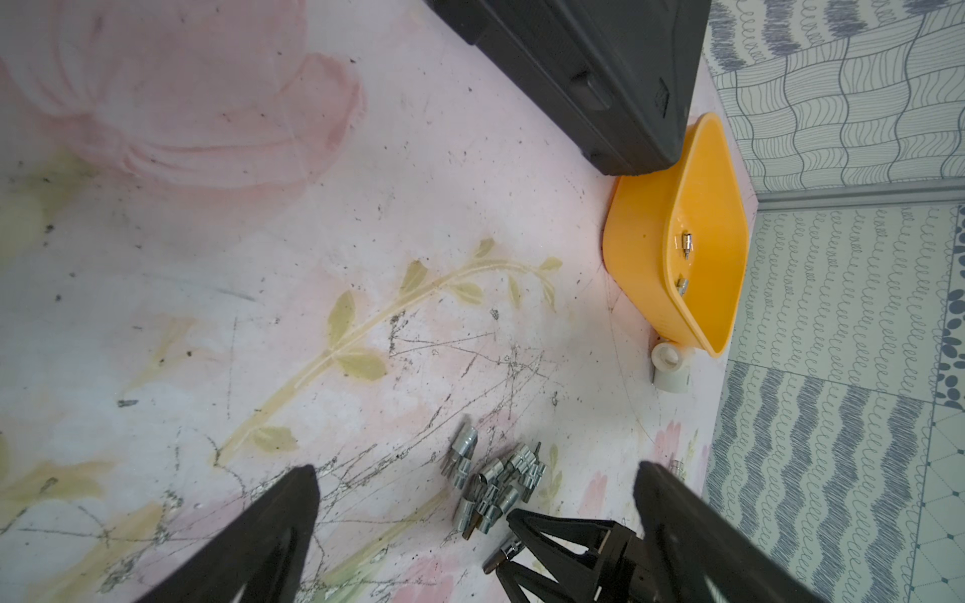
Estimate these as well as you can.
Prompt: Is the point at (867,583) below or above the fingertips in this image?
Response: below

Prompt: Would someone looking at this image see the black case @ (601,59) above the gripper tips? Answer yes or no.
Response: yes

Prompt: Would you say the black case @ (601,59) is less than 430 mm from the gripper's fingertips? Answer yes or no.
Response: yes

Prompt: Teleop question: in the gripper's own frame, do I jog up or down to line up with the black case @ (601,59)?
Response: up

